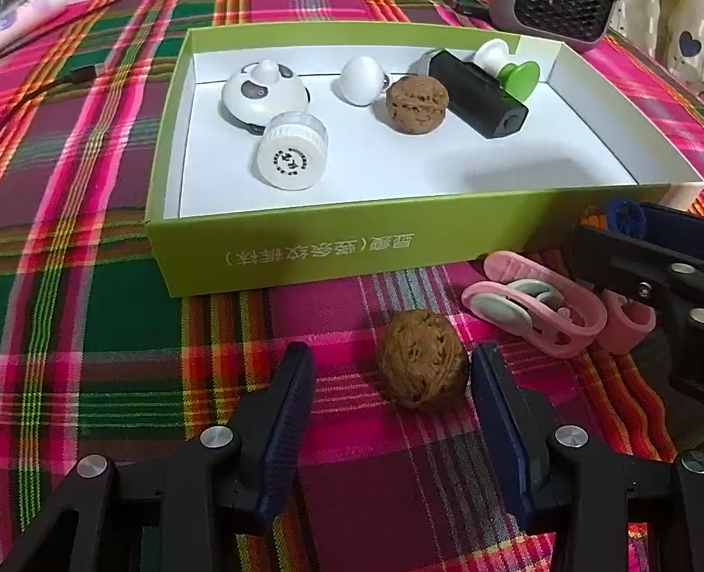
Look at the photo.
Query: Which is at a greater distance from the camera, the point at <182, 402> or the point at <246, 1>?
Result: the point at <246, 1>
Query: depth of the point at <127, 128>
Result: 19.1 centimetres
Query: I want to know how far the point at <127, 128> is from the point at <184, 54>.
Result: 4.8 centimetres
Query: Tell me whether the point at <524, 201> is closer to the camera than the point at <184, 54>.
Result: yes
